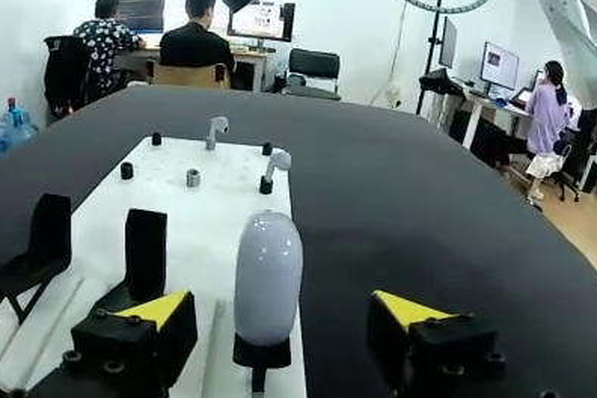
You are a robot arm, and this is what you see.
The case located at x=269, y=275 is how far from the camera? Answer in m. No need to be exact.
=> Maybe 0.10 metres.
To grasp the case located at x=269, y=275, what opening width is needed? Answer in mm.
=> Close to 22 millimetres.
